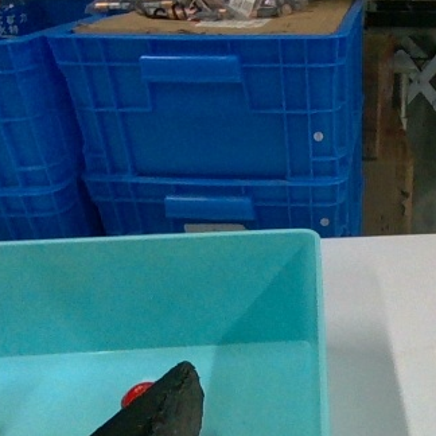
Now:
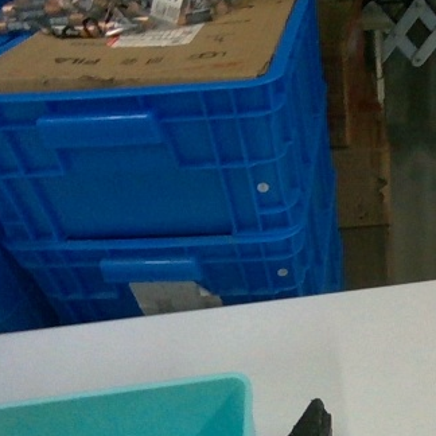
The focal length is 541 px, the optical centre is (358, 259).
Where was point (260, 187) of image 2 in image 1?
[316, 136]
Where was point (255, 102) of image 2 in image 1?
[323, 56]
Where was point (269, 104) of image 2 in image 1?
[334, 58]
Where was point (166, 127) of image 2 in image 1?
[245, 71]
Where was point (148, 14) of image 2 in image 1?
[227, 5]
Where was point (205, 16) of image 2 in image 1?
[273, 13]
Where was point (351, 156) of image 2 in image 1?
[379, 168]
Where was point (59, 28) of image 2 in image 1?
[151, 10]
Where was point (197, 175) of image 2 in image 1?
[264, 120]
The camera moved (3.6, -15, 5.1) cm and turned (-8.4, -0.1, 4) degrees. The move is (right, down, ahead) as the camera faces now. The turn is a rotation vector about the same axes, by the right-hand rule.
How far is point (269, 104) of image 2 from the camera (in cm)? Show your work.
In image 1: (334, 58)
Lens distortion: small
Without the rotation = (334, 58) rotated by (8.4, 0.1, -4) degrees = (315, -36)
Shift in y = -36 - 104 = -140 px
Pixels from centre = -36 - 259 = -295 px
Depth = (focal length * move down - pixels from centre * move ahead) / shift = (541 * (-15) - (-295) * 5.1) / (-140) = (-8115 - (-1504.5)) / (-140) = -6610.5 / (-140) = 47.2 cm
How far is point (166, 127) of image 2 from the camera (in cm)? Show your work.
In image 1: (245, 71)
Lens distortion: small
Without the rotation = (245, 71) rotated by (8.4, 0.1, -4) degrees = (222, -14)
Shift in y = -14 - 127 = -141 px
Pixels from centre = -14 - 259 = -273 px
Depth = (focal length * move down - pixels from centre * move ahead) / shift = (541 * (-15) - (-273) * 5.1) / (-141) = (-8115 - (-1392.3)) / (-141) = -6722.7 / (-141) = 47.7 cm
